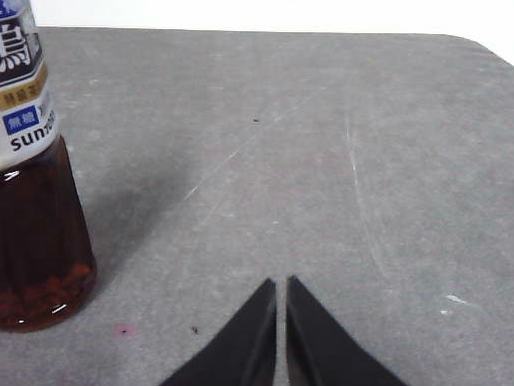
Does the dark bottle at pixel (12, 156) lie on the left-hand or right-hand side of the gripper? left
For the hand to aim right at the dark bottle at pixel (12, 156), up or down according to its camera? up
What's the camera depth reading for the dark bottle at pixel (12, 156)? 0.172 metres
